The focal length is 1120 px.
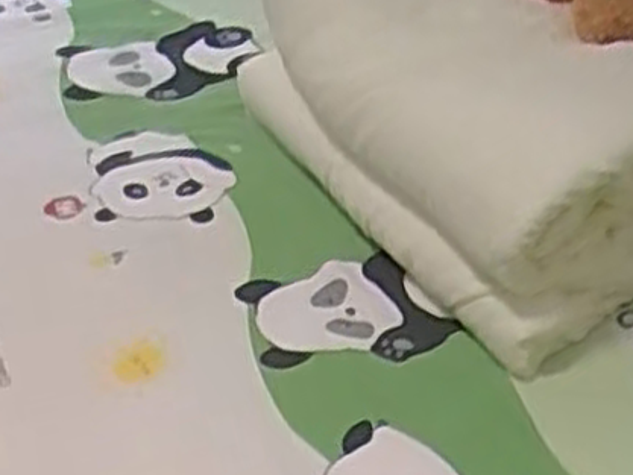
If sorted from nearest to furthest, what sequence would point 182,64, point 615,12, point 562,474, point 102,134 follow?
point 562,474
point 615,12
point 102,134
point 182,64

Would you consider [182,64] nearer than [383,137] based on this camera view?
No

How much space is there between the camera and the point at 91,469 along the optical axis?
0.942 meters

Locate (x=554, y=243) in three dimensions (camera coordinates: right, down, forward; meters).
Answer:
(0.207, 0.005, 0.963)

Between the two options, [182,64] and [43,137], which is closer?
[43,137]

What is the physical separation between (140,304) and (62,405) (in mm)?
146

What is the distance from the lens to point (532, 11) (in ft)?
3.978

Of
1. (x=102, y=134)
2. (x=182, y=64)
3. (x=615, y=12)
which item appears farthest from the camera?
(x=182, y=64)

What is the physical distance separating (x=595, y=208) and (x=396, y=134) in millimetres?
216

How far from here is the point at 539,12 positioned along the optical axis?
120.5 cm

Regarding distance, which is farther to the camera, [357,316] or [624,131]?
[357,316]

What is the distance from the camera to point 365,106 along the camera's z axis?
3.656 feet

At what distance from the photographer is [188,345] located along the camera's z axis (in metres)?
1.075

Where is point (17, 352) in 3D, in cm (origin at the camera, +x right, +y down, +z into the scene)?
(-27.8, 10.7, 104.6)

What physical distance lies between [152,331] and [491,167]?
36.0 cm

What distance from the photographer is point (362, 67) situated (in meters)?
1.110

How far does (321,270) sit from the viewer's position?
3.738ft

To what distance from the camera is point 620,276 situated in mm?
1036

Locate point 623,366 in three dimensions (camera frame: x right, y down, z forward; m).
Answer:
(0.281, 0.118, 1.010)

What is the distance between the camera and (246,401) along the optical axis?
39.38 inches

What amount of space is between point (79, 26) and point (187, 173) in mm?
498

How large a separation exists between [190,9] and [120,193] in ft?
1.957

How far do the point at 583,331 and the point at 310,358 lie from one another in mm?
256
